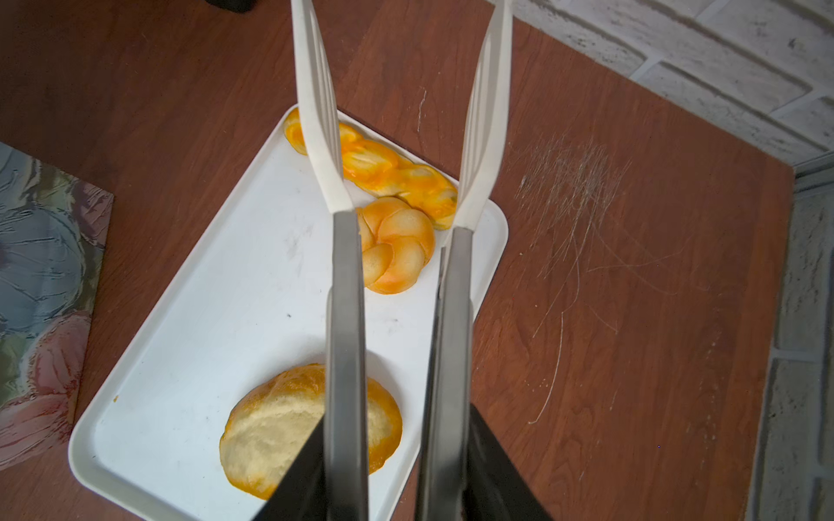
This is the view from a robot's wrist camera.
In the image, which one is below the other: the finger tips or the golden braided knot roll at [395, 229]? the finger tips
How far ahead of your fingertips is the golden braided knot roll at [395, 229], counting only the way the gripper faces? 19 cm
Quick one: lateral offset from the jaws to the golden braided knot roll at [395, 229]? 1 cm to the left
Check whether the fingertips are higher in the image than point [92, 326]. no
